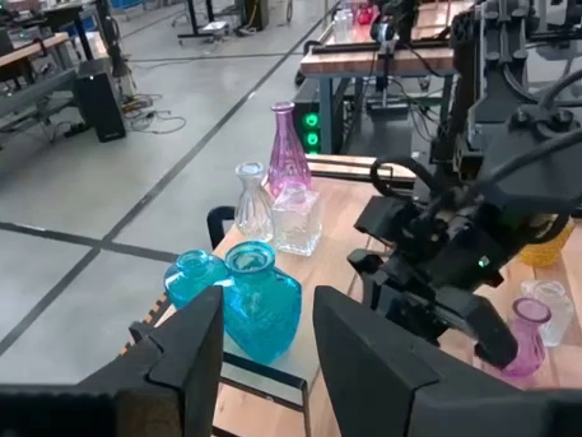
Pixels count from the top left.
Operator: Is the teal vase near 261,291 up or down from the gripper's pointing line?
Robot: down
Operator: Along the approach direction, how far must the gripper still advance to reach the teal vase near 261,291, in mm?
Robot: 238 millimetres
